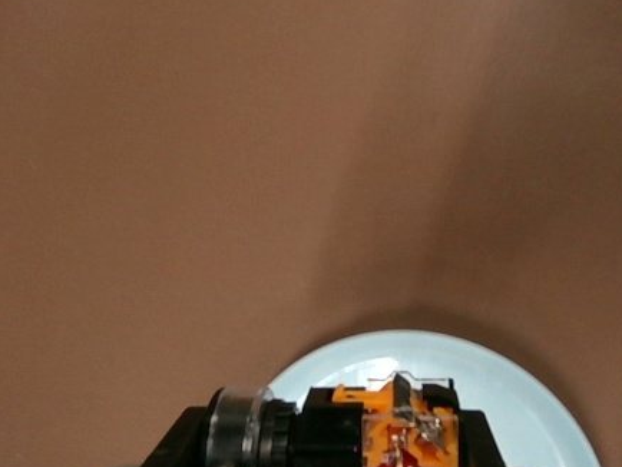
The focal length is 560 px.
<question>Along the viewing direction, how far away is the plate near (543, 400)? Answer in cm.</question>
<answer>roughly 24.8cm</answer>
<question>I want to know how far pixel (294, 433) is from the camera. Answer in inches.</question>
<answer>roughly 5.5in</answer>
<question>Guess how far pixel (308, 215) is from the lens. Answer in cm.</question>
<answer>roughly 29.3cm</answer>
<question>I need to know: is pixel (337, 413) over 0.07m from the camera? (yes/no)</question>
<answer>yes</answer>
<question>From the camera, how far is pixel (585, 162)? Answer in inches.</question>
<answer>roughly 10.2in</answer>
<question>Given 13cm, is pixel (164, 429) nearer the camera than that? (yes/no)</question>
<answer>no</answer>
